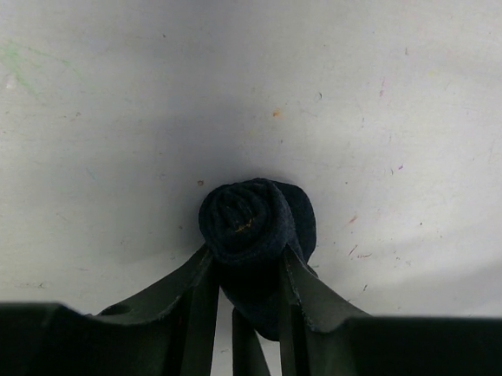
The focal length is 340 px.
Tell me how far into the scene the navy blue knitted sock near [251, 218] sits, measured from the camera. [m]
About 0.137m.
